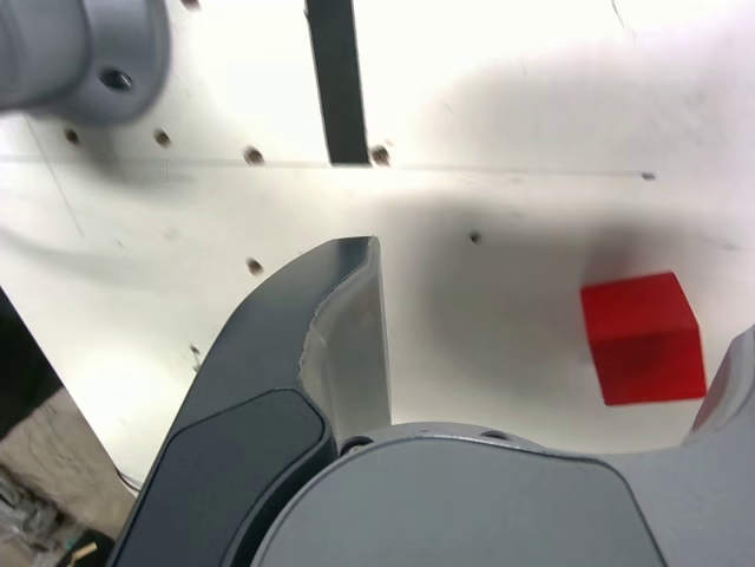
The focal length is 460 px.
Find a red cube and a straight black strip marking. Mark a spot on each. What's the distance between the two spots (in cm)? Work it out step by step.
Red cube: pixel (643, 337), depth ≈ 18.0 cm
Straight black strip marking: pixel (336, 84), depth ≈ 19.6 cm
Offset across the image ≈ 16.2 cm
Depth offset = 19.6 - 18.0 = 1.6 cm
Distance = √(offset across the image² + depth offset²) = √(16.2² + 1.6²) = 16.3 cm
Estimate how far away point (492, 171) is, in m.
0.200
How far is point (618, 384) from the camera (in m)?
0.195
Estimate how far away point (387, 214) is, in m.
0.225
